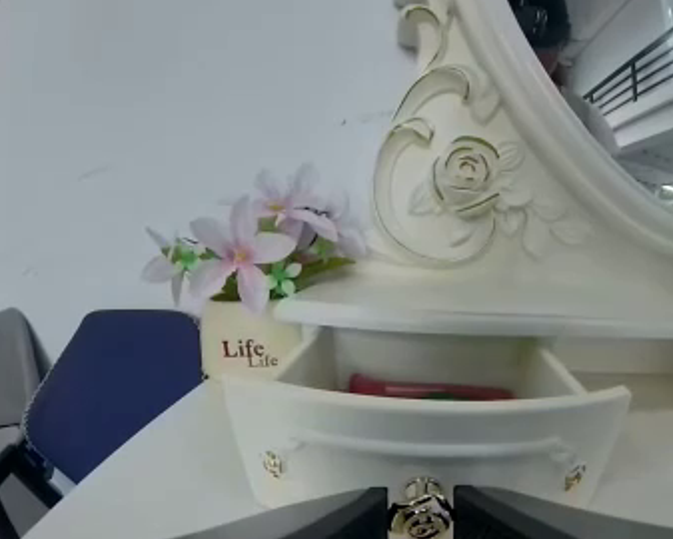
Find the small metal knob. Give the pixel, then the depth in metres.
(x=422, y=516), 0.078 m
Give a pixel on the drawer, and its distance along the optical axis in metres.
(x=422, y=424), 0.090 m
